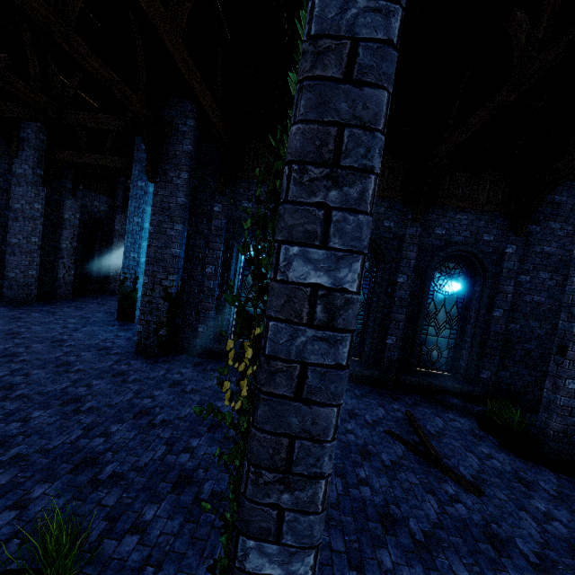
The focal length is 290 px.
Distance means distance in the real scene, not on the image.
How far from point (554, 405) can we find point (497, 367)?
274 centimetres

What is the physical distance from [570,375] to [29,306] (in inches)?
727

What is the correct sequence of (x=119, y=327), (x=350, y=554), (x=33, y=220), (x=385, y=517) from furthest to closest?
(x=33, y=220), (x=119, y=327), (x=385, y=517), (x=350, y=554)

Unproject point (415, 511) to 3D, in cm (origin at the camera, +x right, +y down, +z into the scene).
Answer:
(193, 338, 434)

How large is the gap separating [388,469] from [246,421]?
497 centimetres

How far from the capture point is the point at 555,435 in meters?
6.20

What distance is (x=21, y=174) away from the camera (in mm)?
12242

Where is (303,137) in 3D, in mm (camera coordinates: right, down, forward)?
(77, -732, 1407)

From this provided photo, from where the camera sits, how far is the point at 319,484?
1.51 m

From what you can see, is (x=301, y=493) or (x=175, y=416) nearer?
(x=301, y=493)

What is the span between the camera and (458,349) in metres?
9.24

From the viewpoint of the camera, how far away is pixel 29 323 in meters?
10.3

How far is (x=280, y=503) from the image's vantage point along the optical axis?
4.99ft

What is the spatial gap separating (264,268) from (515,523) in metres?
5.89

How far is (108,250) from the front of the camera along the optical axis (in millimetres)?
18125

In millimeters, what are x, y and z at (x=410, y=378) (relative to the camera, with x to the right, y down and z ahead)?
(3716, 2763, 8711)

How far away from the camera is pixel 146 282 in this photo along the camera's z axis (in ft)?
29.2

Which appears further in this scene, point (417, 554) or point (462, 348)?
point (462, 348)

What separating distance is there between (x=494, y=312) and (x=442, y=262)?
209cm

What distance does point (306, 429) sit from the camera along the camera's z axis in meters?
1.49

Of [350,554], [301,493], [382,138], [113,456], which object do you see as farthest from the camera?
[113,456]

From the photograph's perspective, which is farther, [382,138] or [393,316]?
[393,316]

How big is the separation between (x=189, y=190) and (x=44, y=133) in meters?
9.19
